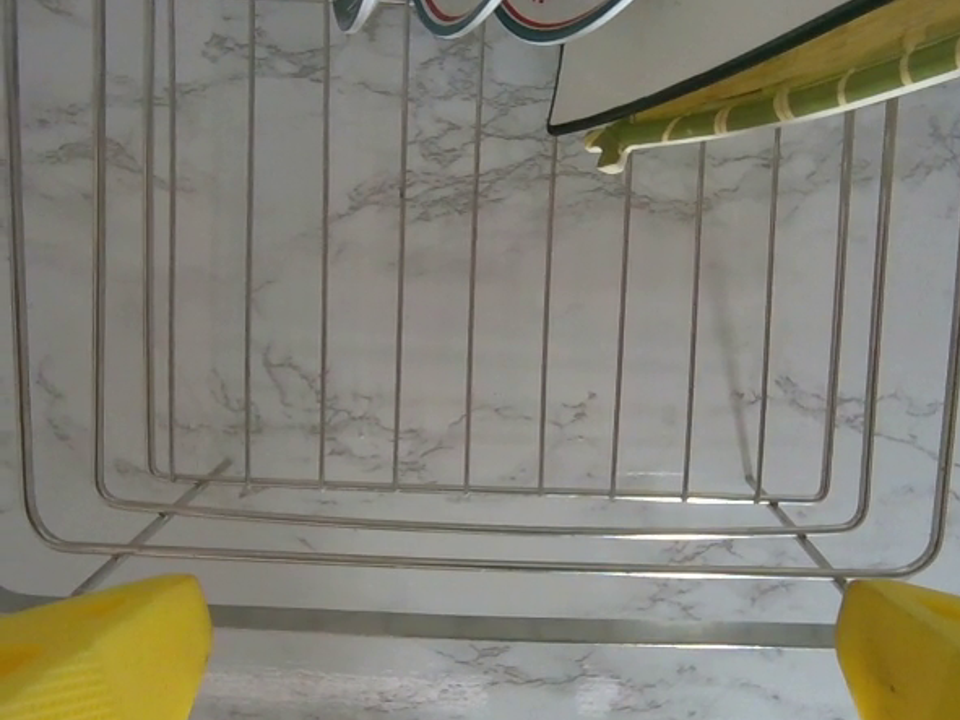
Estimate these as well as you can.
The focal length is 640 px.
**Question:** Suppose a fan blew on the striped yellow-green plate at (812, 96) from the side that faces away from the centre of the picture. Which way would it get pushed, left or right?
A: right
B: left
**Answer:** B

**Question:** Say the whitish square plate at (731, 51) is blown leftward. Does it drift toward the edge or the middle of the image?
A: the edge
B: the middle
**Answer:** B

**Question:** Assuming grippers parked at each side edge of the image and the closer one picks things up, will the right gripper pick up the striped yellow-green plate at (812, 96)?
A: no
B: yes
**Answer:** B

